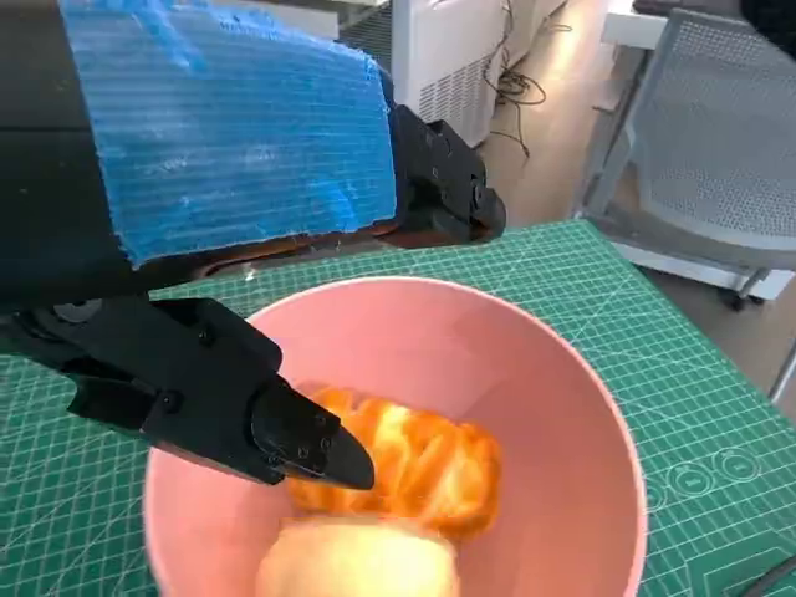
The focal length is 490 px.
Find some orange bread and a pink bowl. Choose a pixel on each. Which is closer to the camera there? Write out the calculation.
Orange bread: at (438, 465), depth ≈ 22.9 cm
Pink bowl: at (429, 345), depth ≈ 29.0 cm
Comparison: 22.9 < 29.0
Answer: orange bread
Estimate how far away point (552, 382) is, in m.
0.251
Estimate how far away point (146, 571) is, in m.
0.246
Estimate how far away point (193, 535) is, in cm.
18.4
